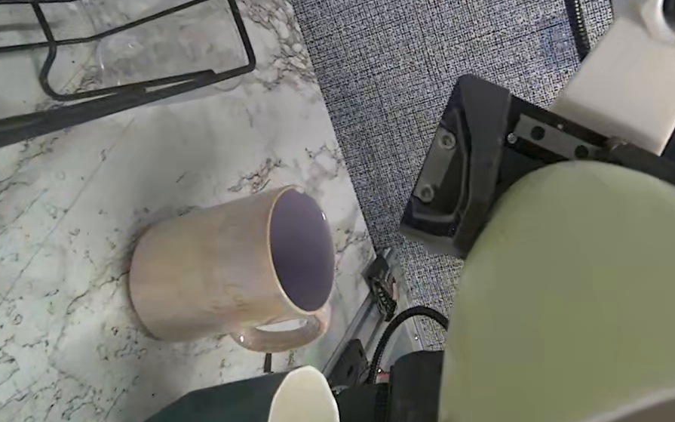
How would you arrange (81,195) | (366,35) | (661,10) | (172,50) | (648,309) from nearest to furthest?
(648,309) < (661,10) < (81,195) < (172,50) < (366,35)

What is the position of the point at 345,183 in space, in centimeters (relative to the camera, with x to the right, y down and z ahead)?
(1.8, -3.9, 72.2)

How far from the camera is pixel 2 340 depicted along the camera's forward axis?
323 millimetres

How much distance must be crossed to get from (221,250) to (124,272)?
3.21 inches

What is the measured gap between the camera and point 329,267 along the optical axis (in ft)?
1.328

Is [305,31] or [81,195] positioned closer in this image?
[81,195]

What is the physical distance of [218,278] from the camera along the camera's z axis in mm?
354

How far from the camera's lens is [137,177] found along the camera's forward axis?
1.365 feet

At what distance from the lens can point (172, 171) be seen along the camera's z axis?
17.58 inches

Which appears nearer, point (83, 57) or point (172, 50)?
point (83, 57)

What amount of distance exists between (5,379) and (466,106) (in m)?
0.286

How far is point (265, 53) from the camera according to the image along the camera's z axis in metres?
0.603

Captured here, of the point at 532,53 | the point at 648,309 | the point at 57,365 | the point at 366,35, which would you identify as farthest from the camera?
the point at 366,35

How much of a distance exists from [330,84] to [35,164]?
0.484 meters

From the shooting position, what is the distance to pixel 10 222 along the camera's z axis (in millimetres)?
334

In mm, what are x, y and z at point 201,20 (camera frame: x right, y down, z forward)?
(-126, -176, 514)

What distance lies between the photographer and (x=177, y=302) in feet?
1.225

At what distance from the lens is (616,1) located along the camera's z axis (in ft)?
0.574

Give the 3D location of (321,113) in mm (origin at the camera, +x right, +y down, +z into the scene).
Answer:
(-15, -126, 698)

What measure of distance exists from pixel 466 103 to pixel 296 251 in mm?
255

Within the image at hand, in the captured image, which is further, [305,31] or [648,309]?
[305,31]

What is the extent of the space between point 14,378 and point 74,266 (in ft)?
0.212

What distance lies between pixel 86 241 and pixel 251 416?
0.153 m
